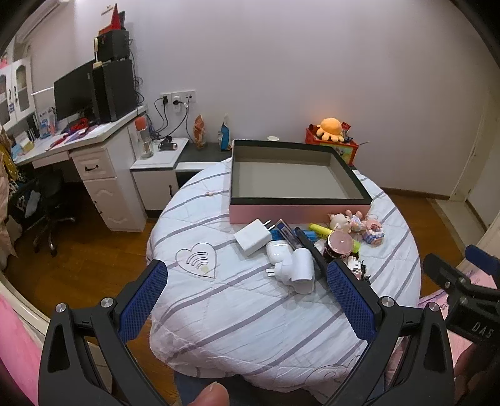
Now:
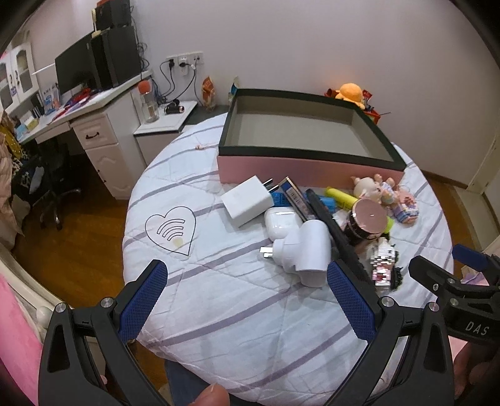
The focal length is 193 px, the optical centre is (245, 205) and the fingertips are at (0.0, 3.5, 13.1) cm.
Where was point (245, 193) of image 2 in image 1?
[251, 232]
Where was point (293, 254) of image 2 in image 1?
[288, 271]
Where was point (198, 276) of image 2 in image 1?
[223, 292]
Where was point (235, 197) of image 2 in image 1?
[245, 235]
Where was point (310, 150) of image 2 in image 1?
[296, 198]
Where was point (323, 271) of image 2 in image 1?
[311, 280]
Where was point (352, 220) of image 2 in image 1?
[327, 246]
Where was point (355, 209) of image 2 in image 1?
[330, 239]
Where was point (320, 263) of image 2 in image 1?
[307, 275]
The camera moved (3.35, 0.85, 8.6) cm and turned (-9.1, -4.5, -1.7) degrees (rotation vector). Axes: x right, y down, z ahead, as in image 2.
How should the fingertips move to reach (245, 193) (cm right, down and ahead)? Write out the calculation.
In image 1: (251, 232)
Lens distortion: small
With the camera's turn undone = (251, 232) rotated by (9.1, 4.5, 1.7) degrees = (266, 202)
Disparity in x = 266 - 245 = 21 px
Pixels from centre = 266 - 245 = 21 px
Depth = (focal length · move right - pixels from centre · move ahead) / disparity = (193 · 3.35 - 21 · 8.6) / 21 = (646.55 - 180.6) / 21 = 465.95 / 21 = 22.2 cm
Right of the camera = (x - centre x) · depth / focal length = (245 - 245) · 22.2 / 193 = 0.0 cm
Down from the camera = (y - centre y) · depth / focal length = (193 - 205) · 22.2 / 193 = -1.4 cm
Offset = (right, down, depth) - fingertips = (0.0, -1.4, 22.2) - (0.0, 3.5, 13.1) = (0.0, -4.9, 9.1) cm
Between the fingers? no
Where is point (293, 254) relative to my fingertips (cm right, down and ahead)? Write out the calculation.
In image 1: (288, 271)
Lens distortion: too large to triangulate
Depth by eye ≈ 16.0 cm
Right of the camera ≈ 4.2 cm
Down from the camera ≈ 4.2 cm
Offset = (right, down, depth) - fingertips = (4.2, 4.2, 16.0) - (0.0, 3.5, 13.1) = (4.2, 0.7, 2.9) cm
Between the fingers? no
